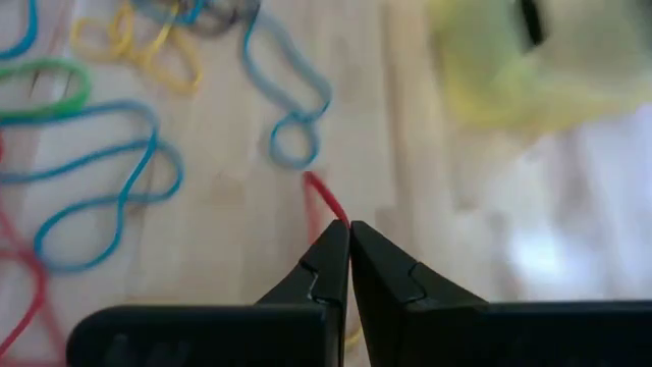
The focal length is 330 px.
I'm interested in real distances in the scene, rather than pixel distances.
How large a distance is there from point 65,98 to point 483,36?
0.227m

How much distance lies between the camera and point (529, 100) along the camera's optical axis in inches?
7.71

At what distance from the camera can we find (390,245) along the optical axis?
8.7 cm

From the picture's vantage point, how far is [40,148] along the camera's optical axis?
0.467ft

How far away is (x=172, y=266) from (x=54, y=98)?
94mm

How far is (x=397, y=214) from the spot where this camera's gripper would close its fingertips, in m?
0.093

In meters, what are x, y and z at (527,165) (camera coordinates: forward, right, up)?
(0.248, 0.152, 0.012)

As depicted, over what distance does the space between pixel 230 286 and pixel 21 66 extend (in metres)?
0.138

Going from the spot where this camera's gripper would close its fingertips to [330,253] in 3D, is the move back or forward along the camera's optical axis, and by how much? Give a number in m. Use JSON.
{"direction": "back", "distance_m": 0.030}

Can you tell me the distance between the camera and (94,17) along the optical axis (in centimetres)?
16.7

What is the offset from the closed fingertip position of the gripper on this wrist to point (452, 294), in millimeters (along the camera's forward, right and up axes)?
(-46, 14, -3)

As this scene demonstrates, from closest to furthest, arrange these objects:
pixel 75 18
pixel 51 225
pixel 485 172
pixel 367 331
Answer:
1. pixel 367 331
2. pixel 51 225
3. pixel 75 18
4. pixel 485 172

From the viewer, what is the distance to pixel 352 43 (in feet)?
0.731

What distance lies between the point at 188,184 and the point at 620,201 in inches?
13.16

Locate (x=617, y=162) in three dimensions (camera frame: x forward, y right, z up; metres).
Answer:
(0.290, 0.259, 0.016)

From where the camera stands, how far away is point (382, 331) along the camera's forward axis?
2.92 inches

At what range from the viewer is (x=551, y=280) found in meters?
0.223

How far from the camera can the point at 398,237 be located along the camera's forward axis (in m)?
0.192

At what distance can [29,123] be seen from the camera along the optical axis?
0.144 m

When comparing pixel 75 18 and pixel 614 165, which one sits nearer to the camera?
pixel 75 18

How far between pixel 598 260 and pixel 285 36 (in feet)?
0.903

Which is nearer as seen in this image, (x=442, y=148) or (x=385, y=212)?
(x=385, y=212)

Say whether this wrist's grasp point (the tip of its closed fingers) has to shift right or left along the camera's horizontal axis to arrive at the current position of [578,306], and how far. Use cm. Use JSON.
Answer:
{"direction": "right", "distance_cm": 1.8}

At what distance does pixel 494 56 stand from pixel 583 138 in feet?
0.519

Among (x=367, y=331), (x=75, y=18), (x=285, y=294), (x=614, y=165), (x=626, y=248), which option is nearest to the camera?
(x=285, y=294)

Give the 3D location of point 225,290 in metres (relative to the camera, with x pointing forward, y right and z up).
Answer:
(0.152, -0.045, -0.050)
